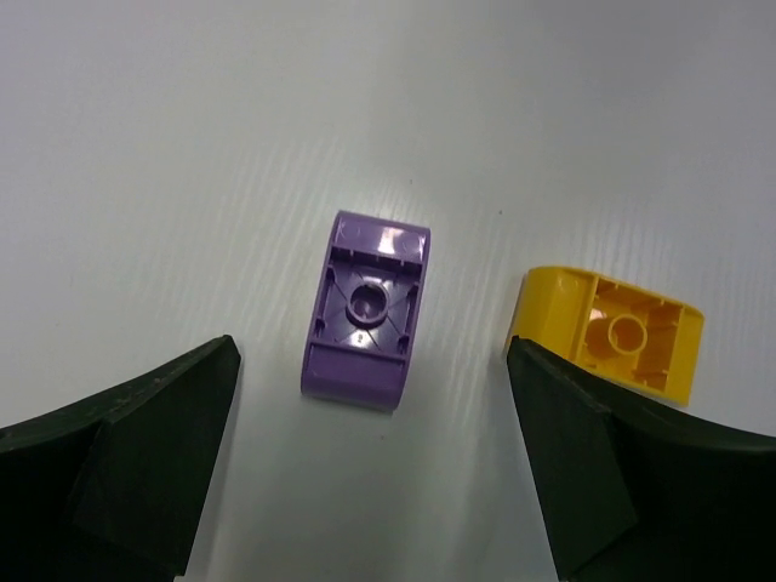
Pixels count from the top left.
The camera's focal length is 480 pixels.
If the gripper was sweeping leftward in the camera view to line up with the yellow lego at <632, 336> and stopped now, which describes its error, overshot or stopped short?
(1) overshot
(2) stopped short
1
If the purple lego at <370, 290> is handed over to where the yellow lego at <632, 336> sits, which way does it travel in the image, left or right?
(1) left
(2) right
2
